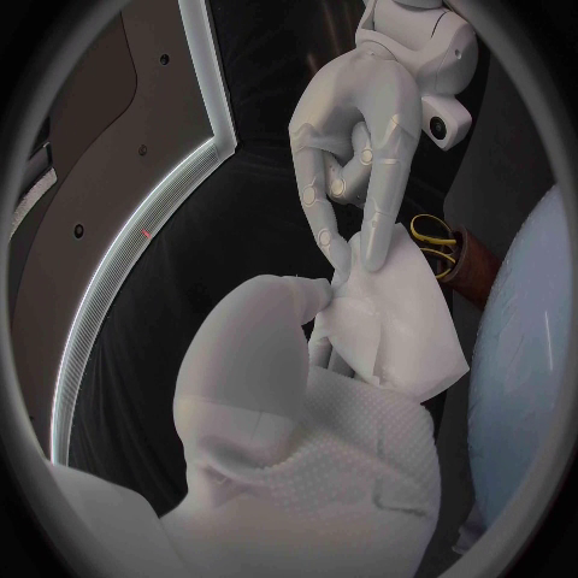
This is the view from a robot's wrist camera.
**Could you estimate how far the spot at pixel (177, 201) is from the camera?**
108.3 cm.

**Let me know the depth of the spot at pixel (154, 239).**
99.1 cm.

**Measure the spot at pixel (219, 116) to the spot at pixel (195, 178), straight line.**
49.0 cm.

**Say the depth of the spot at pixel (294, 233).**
80.3 cm.

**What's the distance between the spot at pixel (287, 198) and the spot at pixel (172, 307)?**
81.5 cm.

